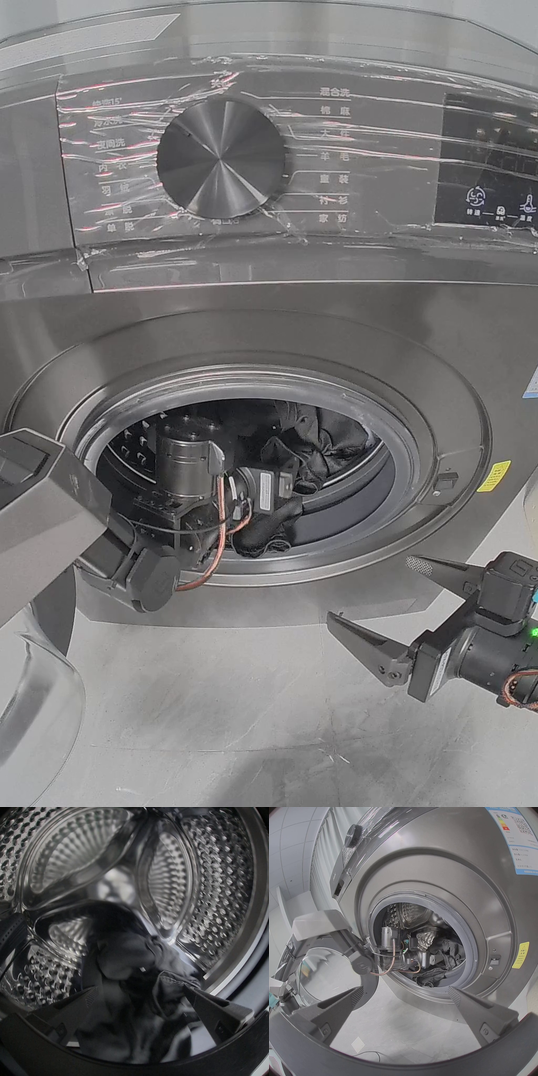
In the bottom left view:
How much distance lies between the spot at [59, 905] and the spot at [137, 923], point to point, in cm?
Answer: 20.2 centimetres or so.
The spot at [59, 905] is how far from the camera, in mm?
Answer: It's 168 millimetres away.
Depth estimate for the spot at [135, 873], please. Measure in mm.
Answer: It's 170 millimetres away.
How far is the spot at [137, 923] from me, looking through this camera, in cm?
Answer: 24.3 centimetres, roughly.
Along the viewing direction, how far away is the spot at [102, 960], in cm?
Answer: I'd say 12.7 centimetres.
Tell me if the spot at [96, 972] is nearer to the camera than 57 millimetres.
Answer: No
